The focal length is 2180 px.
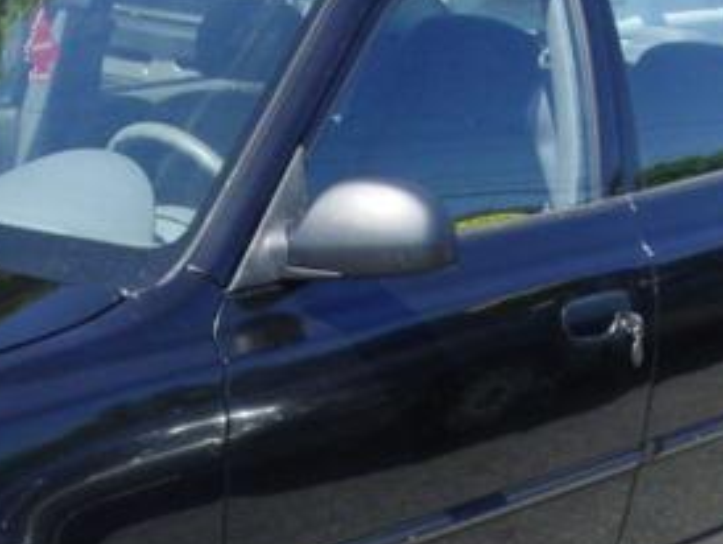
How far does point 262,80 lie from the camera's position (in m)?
3.91

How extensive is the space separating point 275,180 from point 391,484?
0.58 m

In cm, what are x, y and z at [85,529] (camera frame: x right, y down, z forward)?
(-42, 39, 331)

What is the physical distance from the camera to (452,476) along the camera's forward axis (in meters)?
3.99

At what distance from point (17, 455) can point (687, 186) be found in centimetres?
189

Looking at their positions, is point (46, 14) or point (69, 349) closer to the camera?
point (69, 349)

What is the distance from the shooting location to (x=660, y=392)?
14.7ft

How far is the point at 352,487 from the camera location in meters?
3.78

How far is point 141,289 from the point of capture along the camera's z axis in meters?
3.57

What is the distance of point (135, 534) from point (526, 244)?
1.14 m

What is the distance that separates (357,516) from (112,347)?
2.00ft

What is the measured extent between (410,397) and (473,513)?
1.08 feet

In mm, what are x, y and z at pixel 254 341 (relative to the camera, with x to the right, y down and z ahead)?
(-178, 116, 3627)

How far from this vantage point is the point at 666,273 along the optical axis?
14.6ft

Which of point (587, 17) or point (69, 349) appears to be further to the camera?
point (587, 17)

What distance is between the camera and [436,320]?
3.93 m

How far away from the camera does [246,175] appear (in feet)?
12.3

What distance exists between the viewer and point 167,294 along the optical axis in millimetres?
3569

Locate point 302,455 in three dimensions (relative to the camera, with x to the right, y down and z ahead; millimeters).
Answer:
(-100, 309, 3669)

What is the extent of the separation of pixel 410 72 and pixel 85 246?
0.77m
